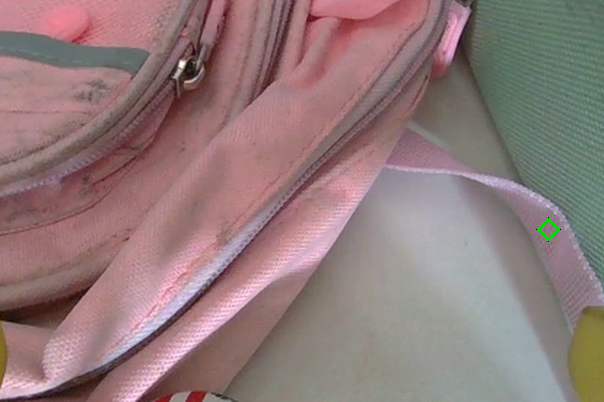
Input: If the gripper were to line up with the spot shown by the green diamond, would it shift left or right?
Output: right
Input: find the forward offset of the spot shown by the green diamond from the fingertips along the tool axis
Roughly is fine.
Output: 61 millimetres
